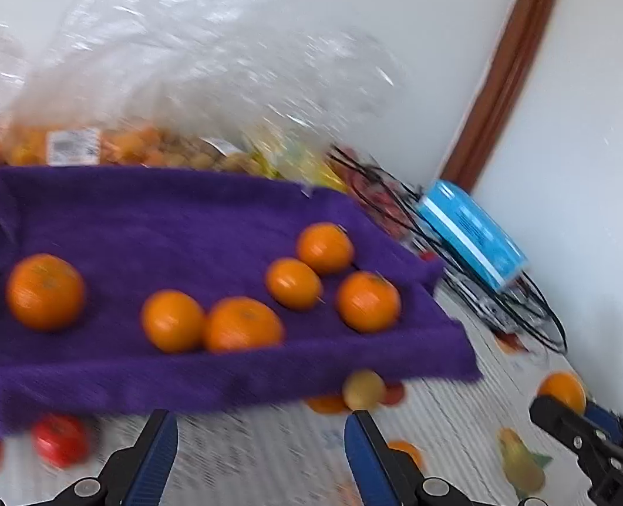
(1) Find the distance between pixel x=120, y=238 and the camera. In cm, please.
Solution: 23.9cm, roughly.
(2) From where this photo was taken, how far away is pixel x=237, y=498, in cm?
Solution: 13.0cm, roughly.
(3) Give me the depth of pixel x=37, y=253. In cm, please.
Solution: Depth: 19.3cm.
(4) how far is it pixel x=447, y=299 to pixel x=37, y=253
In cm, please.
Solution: I get 37.6cm.
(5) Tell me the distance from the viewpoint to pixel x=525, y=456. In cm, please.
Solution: About 22.3cm from the camera.
